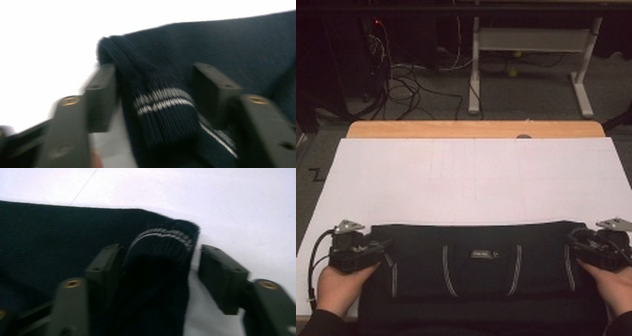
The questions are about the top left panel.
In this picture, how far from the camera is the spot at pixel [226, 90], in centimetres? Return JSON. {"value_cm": 7.8}
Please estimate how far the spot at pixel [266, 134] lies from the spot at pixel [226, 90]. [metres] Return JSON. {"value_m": 0.027}
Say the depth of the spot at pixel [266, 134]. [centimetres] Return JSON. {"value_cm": 5.7}
